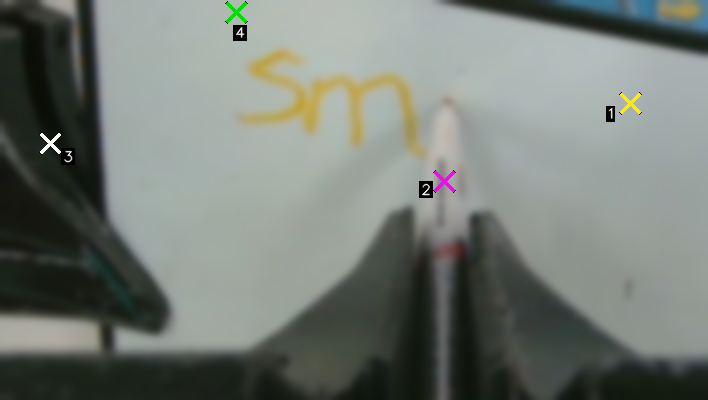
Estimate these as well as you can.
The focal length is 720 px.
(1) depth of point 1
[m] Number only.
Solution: 0.178
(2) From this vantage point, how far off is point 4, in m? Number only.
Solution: 0.217
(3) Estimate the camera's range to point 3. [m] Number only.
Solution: 0.279
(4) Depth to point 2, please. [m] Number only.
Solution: 0.155
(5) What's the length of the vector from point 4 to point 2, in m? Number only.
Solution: 0.097
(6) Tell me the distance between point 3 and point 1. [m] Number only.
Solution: 0.208
